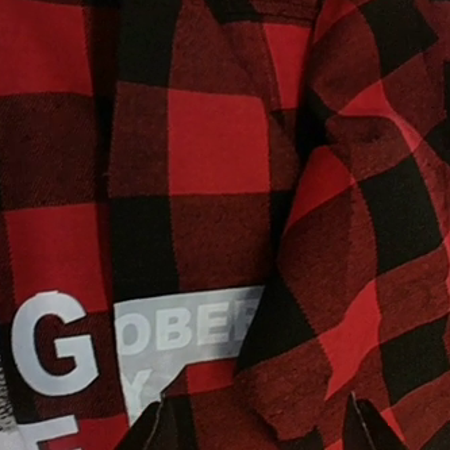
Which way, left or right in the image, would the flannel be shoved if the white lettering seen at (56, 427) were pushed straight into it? right
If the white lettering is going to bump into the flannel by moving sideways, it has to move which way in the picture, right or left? right
